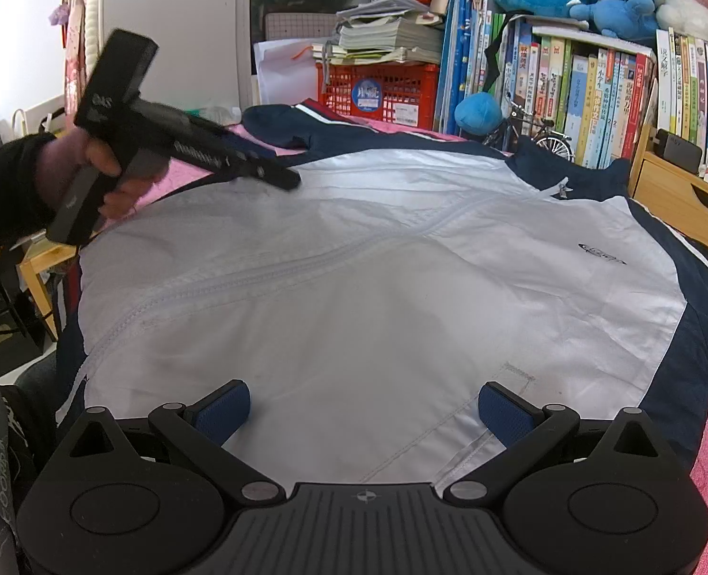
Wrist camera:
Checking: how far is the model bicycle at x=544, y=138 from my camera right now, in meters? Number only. 0.478
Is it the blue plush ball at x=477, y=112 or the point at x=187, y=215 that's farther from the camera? blue plush ball at x=477, y=112
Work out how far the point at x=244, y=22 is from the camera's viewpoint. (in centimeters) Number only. 61.7
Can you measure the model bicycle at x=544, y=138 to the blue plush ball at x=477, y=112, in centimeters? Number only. 11.6
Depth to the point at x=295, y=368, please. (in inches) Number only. 6.5
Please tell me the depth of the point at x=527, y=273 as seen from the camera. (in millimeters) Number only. 218
